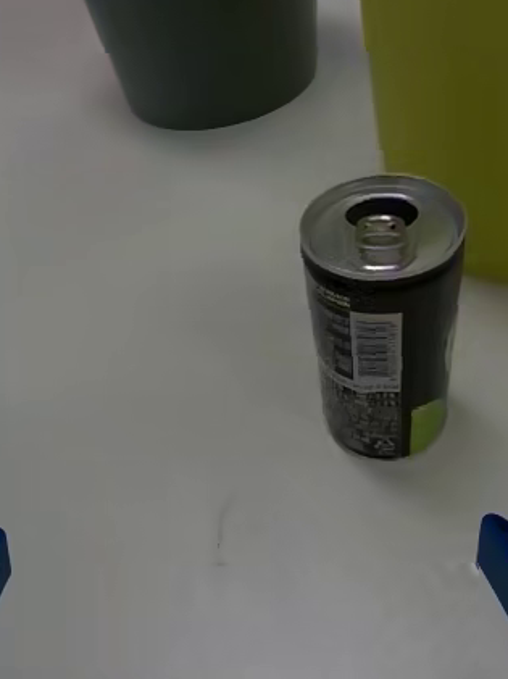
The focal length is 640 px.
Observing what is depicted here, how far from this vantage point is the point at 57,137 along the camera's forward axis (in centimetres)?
50.4

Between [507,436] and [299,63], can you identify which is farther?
[299,63]

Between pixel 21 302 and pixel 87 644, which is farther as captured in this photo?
pixel 21 302

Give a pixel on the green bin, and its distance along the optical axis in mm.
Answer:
(497, 36), 234 mm

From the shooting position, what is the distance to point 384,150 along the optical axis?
1.105 ft

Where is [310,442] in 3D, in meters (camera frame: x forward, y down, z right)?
(0.269, 0.044, 0.024)

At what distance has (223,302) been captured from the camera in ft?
1.12

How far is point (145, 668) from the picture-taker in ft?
0.69

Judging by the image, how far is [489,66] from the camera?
245 mm

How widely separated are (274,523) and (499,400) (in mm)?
110

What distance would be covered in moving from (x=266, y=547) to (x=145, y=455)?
0.07m

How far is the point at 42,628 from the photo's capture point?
0.22m

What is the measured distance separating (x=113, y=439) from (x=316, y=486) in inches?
3.68

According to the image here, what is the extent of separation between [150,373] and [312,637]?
0.15 meters

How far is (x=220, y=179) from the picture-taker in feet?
1.39

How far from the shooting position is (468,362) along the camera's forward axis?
0.29m

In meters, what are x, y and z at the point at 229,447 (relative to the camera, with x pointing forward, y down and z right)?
(0.272, 0.047, -0.010)

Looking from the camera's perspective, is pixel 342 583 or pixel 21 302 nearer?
pixel 342 583
